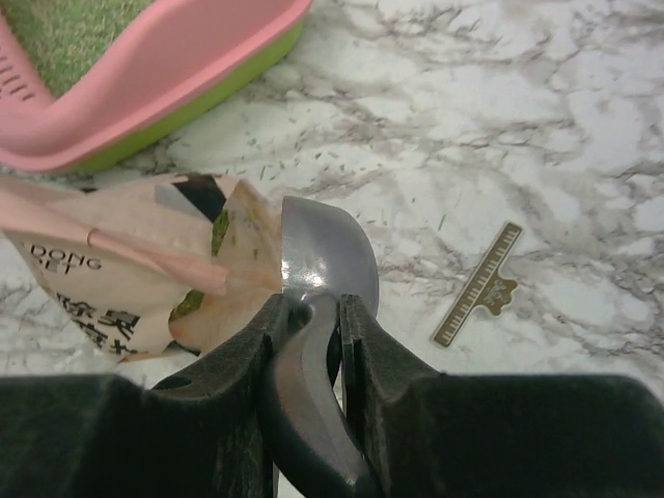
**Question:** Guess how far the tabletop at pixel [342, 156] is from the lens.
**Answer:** Approx. 44.1 cm

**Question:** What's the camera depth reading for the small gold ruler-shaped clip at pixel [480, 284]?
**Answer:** Approx. 41.4 cm

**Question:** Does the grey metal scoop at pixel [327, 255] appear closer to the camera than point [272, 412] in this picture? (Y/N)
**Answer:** N

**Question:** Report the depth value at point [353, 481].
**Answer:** Approx. 6.5 cm

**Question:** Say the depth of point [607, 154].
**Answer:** Approx. 43.3 cm

